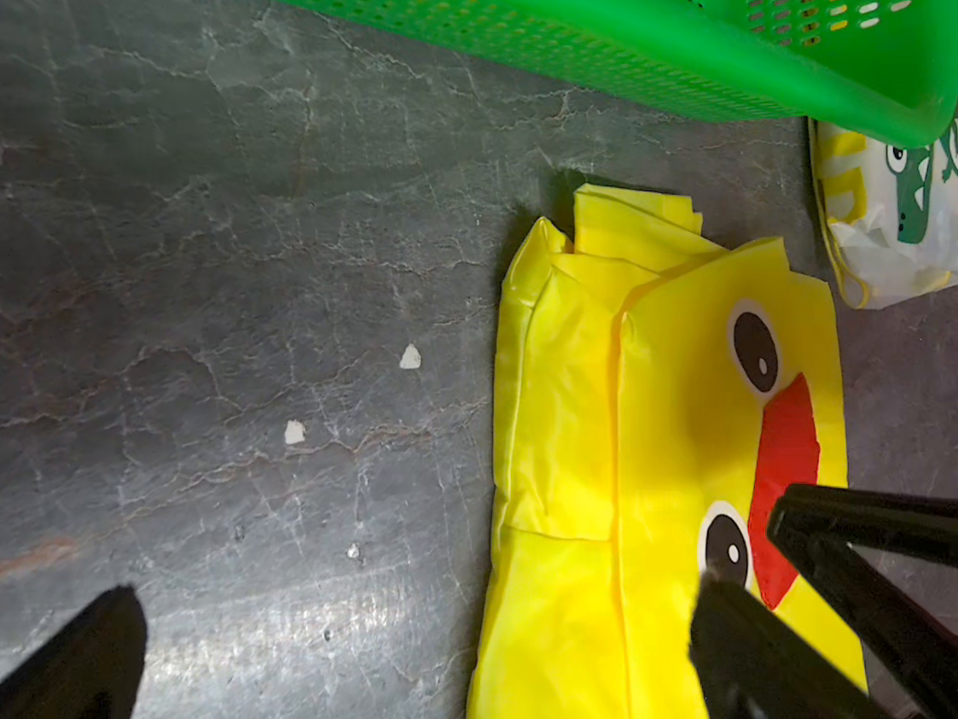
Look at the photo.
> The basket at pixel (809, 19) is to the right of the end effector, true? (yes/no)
Yes
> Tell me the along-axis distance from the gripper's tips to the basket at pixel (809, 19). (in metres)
0.264 m
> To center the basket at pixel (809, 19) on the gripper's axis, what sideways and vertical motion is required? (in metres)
0.204 m to the right / 0.070 m up
